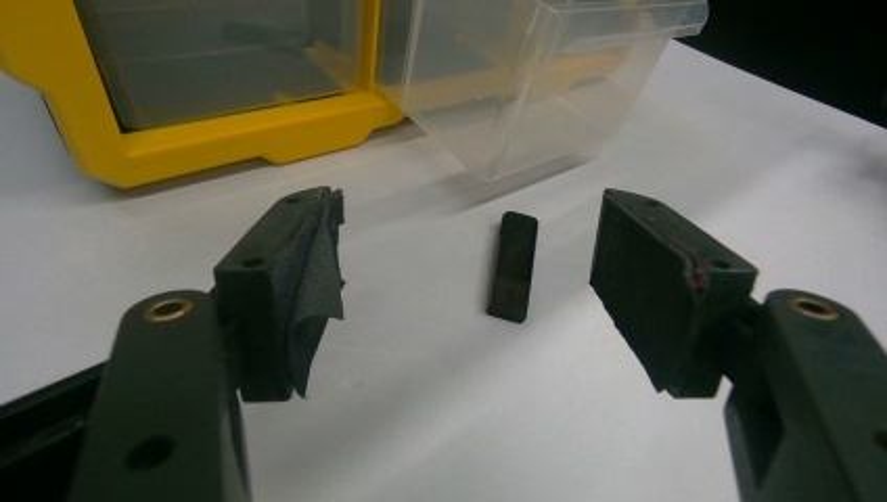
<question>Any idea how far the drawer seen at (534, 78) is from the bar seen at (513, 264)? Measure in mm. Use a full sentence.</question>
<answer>The actual distance between the drawer seen at (534, 78) and the bar seen at (513, 264) is close to 77 millimetres.</answer>
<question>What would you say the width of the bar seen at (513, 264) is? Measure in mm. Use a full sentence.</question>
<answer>Edge to edge, the bar seen at (513, 264) spans 18 millimetres.</answer>
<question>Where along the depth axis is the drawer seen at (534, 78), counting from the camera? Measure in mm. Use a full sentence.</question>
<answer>The distance between the lens and the drawer seen at (534, 78) is 178 millimetres.</answer>
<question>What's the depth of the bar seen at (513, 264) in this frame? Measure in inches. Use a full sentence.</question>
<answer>The bar seen at (513, 264) sits 7.9 inches from the camera.</answer>
